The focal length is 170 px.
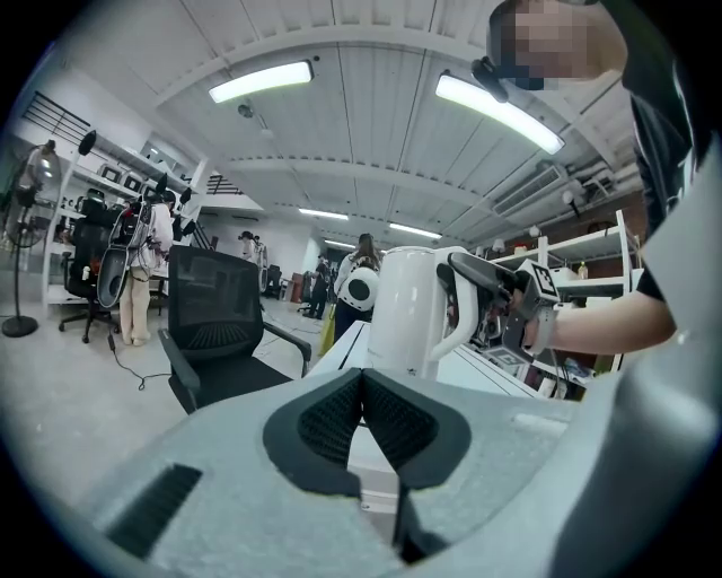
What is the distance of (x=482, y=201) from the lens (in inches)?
94.27

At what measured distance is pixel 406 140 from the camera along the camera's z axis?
178.5 centimetres

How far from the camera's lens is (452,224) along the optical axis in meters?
3.58

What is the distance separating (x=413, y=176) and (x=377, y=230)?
2.55 m

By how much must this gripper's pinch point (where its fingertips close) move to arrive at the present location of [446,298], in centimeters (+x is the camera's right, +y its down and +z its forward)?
(13.4, -3.1, 16.3)

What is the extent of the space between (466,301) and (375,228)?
4985mm

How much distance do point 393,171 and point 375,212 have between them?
167.1 centimetres

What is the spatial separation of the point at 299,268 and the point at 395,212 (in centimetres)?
315.5

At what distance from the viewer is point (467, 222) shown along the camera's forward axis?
3.36 meters

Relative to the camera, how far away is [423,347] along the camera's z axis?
0.26 m

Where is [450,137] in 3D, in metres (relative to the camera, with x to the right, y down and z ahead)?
(1.057, -1.785, 1.526)

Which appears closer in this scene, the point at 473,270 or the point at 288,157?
the point at 473,270

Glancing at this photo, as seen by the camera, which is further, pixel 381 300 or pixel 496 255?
pixel 496 255

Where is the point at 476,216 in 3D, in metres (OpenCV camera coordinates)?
(2.331, -1.418, 2.973)

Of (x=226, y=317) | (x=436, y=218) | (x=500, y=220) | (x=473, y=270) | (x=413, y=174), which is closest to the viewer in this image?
(x=473, y=270)

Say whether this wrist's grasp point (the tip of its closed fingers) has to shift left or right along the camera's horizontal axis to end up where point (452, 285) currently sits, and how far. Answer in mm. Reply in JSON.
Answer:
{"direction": "right", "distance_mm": 138}

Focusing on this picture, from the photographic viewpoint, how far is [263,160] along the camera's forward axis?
256.4cm

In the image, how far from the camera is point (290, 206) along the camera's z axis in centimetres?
455.2

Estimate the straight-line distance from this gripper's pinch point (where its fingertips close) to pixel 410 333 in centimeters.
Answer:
16.7

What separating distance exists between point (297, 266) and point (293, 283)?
54.0cm

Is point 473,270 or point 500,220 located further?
point 500,220

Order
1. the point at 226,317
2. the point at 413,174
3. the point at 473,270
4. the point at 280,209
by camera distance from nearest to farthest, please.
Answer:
the point at 473,270 < the point at 226,317 < the point at 413,174 < the point at 280,209

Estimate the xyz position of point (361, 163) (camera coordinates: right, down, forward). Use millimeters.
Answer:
(-18, -1996, 2434)

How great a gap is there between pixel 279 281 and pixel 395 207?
4048mm

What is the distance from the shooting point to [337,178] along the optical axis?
2967 millimetres

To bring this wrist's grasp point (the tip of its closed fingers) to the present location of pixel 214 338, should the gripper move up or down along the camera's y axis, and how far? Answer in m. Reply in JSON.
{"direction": "down", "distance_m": 0.196}

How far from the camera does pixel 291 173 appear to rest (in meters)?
2.95
